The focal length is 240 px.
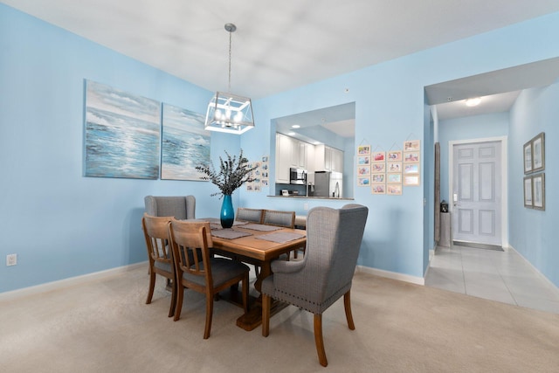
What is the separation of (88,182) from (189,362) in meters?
2.46

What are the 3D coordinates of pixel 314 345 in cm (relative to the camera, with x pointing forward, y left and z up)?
(172, -25, -114)

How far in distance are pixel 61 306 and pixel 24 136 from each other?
1713 mm

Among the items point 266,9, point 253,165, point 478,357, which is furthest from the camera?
point 253,165

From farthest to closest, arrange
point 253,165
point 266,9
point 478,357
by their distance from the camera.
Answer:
point 253,165 → point 266,9 → point 478,357

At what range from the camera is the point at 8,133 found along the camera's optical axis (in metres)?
2.33

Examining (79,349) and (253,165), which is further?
(253,165)

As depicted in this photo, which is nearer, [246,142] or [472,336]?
[472,336]

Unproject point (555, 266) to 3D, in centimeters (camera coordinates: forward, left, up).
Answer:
(268, -307, -89)

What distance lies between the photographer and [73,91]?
8.98ft

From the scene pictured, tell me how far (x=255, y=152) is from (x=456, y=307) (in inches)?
144

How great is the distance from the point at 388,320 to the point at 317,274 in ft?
3.45

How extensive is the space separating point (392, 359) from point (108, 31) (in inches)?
160

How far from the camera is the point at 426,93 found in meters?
3.10

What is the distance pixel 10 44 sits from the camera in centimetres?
235

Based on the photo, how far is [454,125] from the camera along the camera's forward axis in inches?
211

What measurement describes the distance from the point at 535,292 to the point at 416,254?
1.25 m

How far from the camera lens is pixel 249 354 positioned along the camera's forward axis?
161 cm

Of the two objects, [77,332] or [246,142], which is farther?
[246,142]

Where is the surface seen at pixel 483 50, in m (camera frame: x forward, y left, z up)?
(2.60, -2.20, 1.47)

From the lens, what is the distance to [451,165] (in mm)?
5332

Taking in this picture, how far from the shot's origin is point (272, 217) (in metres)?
2.88

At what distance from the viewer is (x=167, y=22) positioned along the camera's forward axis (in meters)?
2.53
